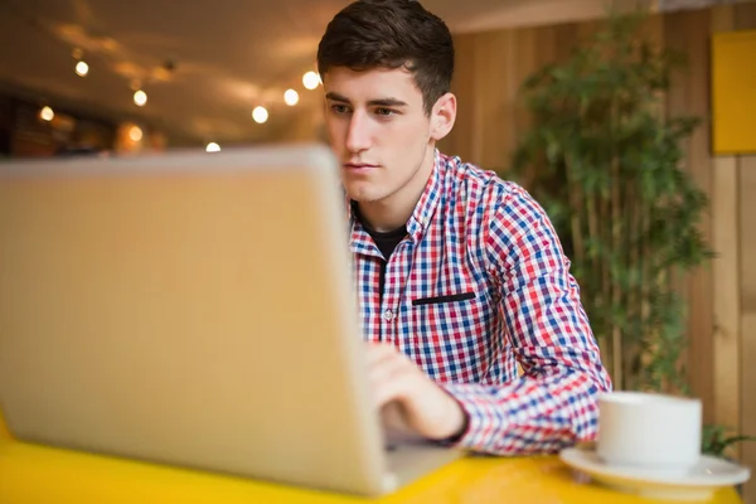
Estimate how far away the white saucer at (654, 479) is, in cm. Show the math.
Opposite edges: (565, 464), (750, 475)
Physical size ~ 16.9 cm
Apparent size = sqrt((750 - 565)**2 + (475 - 464)**2) = 185 px
Focal length ~ 870 px
Depth = focal length * physical size / apparent size = 870 * 16.9 / 185 = 79.5 cm
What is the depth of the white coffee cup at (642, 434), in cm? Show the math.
Opposite edges: (597, 431), (701, 431)
Physical size ~ 9.8 cm
Apparent size = 701 - 597 = 104 px
Depth = focal length * physical size / apparent size = 870 * 9.8 / 104 = 82.0 cm
